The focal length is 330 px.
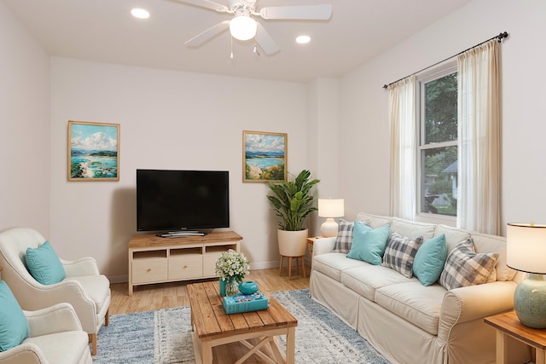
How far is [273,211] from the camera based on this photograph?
5.12 metres

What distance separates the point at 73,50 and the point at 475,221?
183 inches

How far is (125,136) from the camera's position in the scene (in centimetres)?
441

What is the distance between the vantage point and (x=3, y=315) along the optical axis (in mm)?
1688

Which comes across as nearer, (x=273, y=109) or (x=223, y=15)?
(x=223, y=15)

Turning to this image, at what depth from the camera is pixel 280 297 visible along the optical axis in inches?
151

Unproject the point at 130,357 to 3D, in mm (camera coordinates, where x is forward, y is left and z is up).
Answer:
(2516, 1090, -1340)

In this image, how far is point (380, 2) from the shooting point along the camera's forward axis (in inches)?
113

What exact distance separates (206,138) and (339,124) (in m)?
2.00

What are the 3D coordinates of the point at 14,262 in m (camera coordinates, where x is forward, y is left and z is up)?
(2.43, 1.91, -0.59)

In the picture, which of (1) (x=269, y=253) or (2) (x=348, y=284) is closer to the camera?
(2) (x=348, y=284)

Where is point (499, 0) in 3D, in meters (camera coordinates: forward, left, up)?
(2.67, -1.83, 1.47)

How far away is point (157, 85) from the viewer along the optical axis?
4.56 m

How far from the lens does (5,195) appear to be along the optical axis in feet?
9.50

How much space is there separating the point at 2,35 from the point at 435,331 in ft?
13.5

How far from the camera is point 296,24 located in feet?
10.7

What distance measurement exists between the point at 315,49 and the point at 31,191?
138 inches

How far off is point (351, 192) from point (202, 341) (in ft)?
10.4

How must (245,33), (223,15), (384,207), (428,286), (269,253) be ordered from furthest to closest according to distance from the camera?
(269,253) → (384,207) → (223,15) → (428,286) → (245,33)

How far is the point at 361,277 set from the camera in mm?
2963

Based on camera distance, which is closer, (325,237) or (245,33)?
(245,33)

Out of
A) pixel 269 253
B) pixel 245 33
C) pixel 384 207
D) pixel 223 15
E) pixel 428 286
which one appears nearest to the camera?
pixel 245 33

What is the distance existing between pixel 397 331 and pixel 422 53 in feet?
8.90
